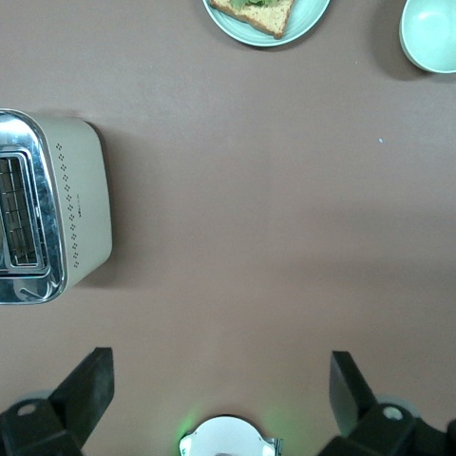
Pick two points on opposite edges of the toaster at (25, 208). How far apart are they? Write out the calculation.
True span ≈ 24.6 cm
Endpoints: (13, 110), (38, 302)
Span in the image = √((38 − 13)² + (302 − 110)²) = 194 px
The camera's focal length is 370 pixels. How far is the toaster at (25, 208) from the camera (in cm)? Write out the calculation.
Depth = focal length × true span ÷ span in the image = 370 × 24.6 ÷ 194 = 46.9 cm
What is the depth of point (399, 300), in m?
0.643
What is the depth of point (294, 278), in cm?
64.2
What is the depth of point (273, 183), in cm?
60.7
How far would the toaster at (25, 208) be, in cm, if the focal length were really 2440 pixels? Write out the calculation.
Depth = focal length × true span ÷ span in the image = 2440 × 24.6 ÷ 194 = 309.4 cm
